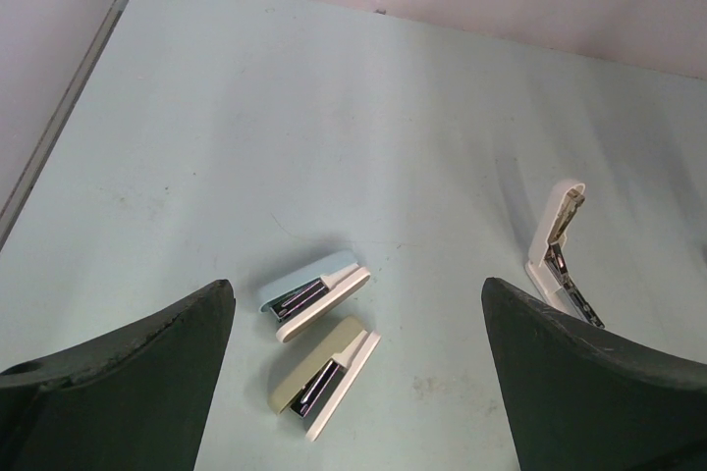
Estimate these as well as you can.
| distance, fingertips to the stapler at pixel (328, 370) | 23 centimeters |
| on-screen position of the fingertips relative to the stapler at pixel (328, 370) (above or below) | above |
